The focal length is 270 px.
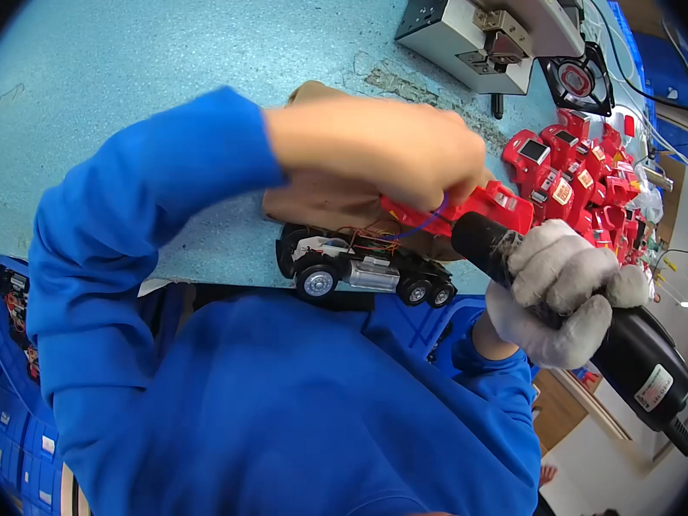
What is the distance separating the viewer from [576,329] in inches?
3.22

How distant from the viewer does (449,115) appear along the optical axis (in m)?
0.132

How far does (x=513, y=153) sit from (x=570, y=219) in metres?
0.179

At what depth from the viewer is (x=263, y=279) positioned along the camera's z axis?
27.3cm

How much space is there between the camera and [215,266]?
0.247m

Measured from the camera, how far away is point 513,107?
275mm

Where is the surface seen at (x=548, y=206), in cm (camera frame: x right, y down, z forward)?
(29.6, -7.7, 29.4)

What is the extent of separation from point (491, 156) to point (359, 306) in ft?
0.903

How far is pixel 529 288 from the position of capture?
11.1 centimetres

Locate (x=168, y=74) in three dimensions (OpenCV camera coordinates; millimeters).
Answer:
(-154, -162, 151)

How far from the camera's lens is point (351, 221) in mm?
247

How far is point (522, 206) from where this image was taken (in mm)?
203

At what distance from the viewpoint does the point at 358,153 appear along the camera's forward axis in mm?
100

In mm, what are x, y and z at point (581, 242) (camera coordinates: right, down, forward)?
(125, -9, 97)
